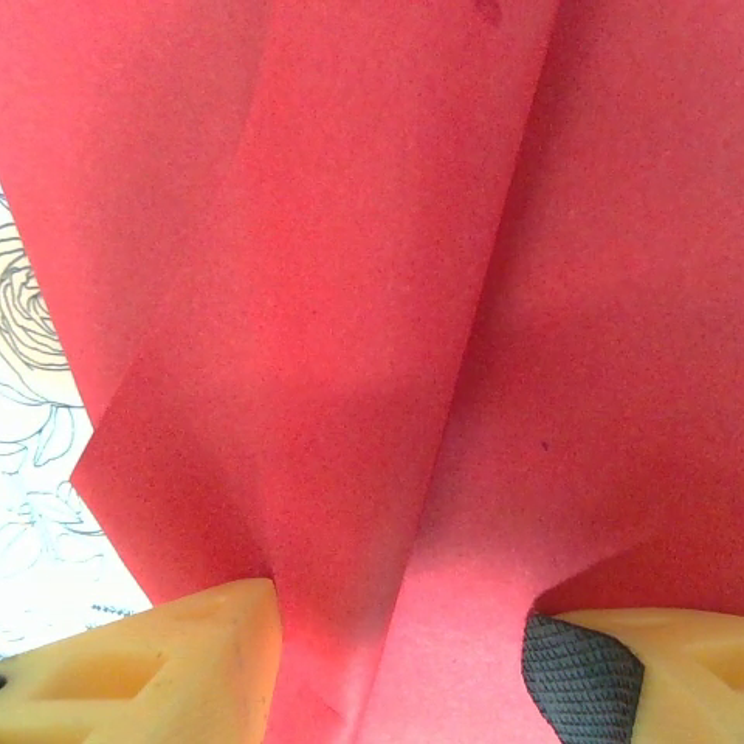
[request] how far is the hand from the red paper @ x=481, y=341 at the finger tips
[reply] 5.1 cm
